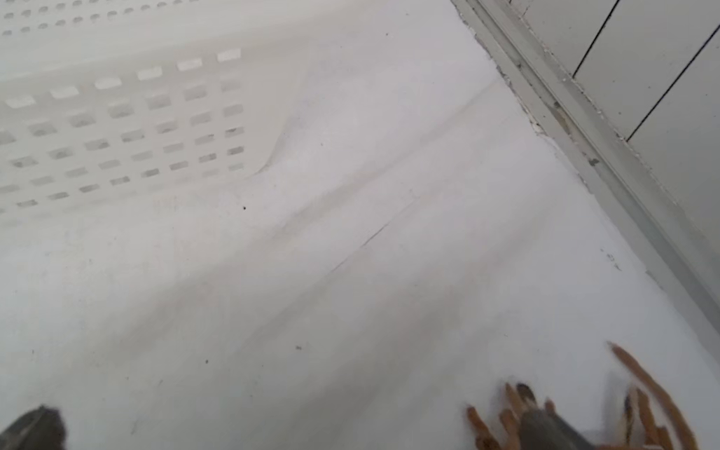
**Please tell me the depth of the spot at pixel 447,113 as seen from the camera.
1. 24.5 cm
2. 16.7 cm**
1

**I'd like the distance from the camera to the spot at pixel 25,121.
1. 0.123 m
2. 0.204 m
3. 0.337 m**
1

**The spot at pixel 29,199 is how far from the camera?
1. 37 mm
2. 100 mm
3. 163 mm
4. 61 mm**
3

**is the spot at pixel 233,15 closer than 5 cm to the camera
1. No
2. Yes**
1

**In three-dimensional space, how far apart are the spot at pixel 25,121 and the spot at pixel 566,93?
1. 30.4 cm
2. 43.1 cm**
1

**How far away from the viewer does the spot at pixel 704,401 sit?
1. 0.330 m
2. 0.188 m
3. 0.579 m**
2

